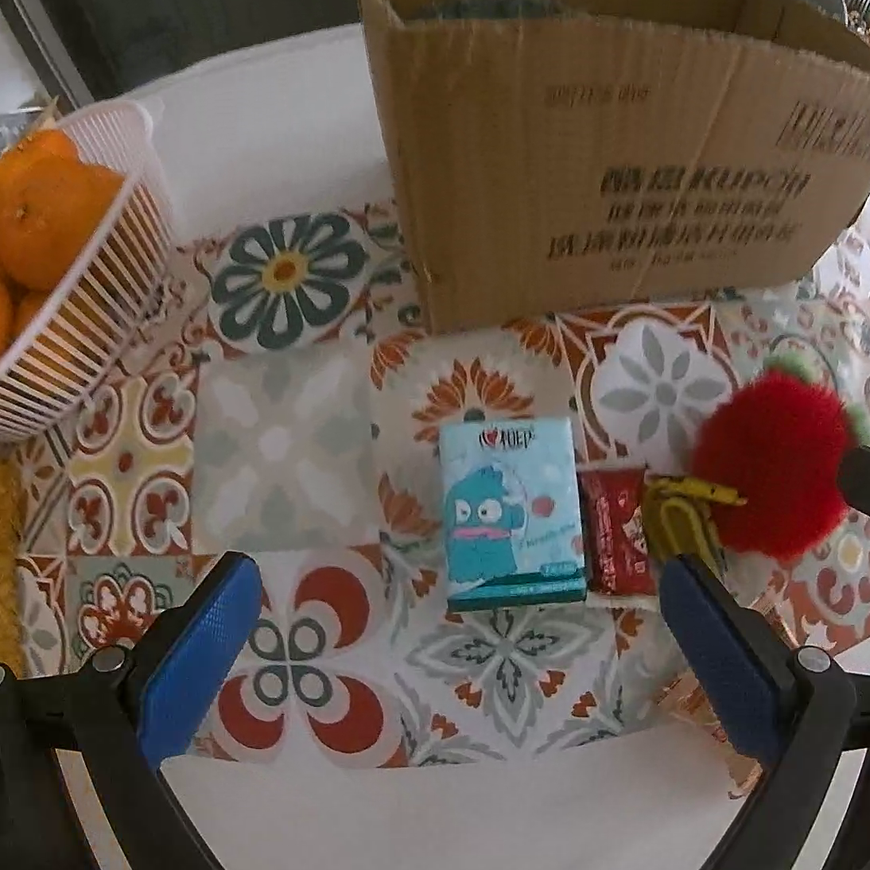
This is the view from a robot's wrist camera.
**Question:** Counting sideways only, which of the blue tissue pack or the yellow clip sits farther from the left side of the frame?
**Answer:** The yellow clip

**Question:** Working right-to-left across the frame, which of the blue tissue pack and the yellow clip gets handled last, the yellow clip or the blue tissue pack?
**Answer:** The blue tissue pack

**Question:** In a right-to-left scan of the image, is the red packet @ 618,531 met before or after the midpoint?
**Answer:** Before

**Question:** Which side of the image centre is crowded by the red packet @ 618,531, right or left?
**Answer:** Right

